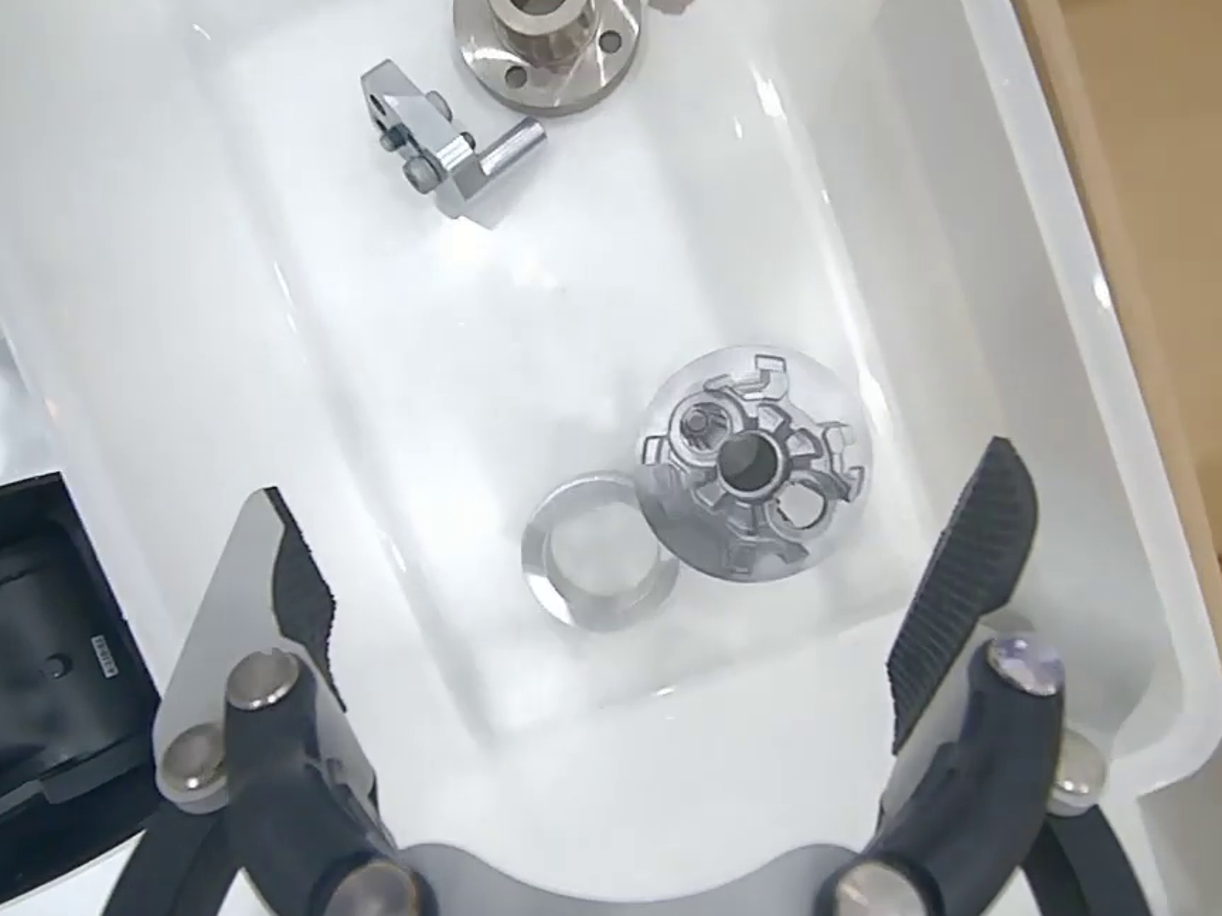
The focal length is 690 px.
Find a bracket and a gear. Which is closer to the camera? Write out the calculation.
Bracket: at (441, 149), depth ≈ 19.6 cm
Gear: at (751, 480), depth ≈ 17.0 cm
Depths: 17.0 < 19.6
Answer: gear
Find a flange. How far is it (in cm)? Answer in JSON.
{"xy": [544, 16], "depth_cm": 19.2}
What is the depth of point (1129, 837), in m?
0.229
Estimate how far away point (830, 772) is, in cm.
22.7
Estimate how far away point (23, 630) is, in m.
0.542
